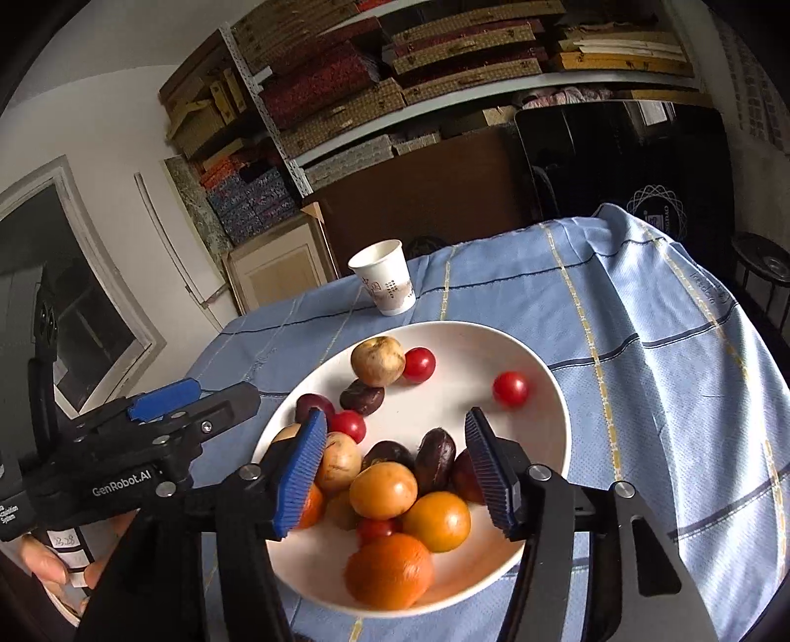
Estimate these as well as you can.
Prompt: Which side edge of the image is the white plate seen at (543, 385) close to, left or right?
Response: Right.

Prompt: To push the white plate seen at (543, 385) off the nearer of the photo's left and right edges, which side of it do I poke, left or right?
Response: Left.

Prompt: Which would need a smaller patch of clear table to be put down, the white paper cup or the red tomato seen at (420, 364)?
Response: The red tomato.

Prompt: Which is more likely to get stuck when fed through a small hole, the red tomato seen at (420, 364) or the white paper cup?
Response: The white paper cup.

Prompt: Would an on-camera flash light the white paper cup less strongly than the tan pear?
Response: Yes.

